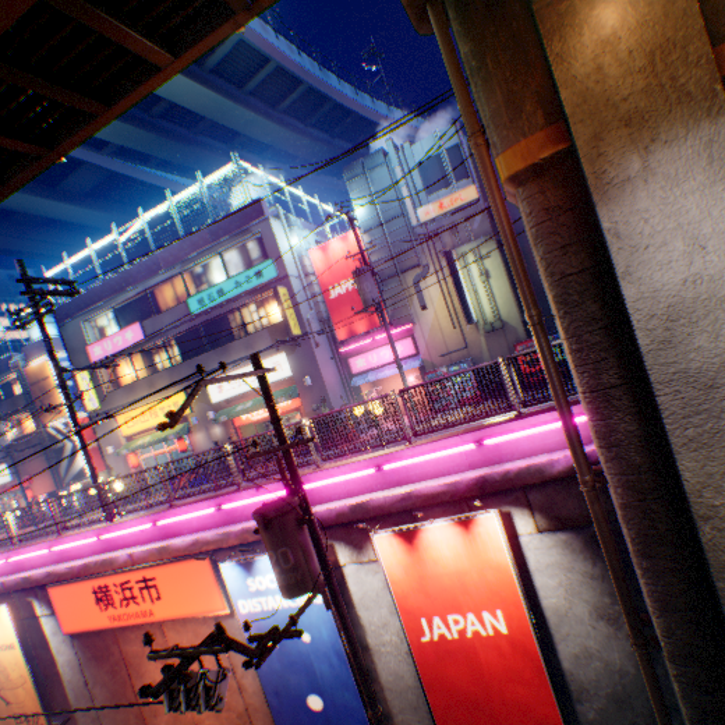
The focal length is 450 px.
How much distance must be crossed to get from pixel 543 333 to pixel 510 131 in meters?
2.76

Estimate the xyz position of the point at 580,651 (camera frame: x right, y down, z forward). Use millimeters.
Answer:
(4373, 5790, 8463)

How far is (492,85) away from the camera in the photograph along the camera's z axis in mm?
6035

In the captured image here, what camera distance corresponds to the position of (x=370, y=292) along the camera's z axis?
18844mm

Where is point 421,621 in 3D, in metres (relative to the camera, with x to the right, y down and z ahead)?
(1.24, 5.36, 8.94)

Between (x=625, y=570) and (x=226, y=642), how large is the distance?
23.4 ft

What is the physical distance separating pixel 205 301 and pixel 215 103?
15344 millimetres

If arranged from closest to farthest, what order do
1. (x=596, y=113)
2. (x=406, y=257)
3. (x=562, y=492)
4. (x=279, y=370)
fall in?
1. (x=596, y=113)
2. (x=562, y=492)
3. (x=406, y=257)
4. (x=279, y=370)

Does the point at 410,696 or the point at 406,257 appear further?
the point at 406,257

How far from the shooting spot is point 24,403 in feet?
115

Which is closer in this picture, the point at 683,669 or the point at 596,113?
the point at 596,113

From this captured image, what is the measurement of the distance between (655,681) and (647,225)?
6496 millimetres

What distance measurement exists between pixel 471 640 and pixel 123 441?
83.6 feet

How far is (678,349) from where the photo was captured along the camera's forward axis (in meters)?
5.16

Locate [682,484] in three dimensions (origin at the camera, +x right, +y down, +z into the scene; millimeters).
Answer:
(3968, 1514, 5271)

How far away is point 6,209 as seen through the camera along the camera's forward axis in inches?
1576

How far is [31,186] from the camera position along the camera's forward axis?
3685 centimetres

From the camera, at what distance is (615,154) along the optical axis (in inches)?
207

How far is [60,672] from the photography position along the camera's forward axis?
47.9ft

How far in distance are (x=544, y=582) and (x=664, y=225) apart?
22.8ft

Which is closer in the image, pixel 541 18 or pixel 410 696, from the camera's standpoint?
pixel 541 18

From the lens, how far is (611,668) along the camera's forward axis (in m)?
8.26

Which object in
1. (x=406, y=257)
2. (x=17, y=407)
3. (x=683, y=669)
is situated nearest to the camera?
(x=683, y=669)
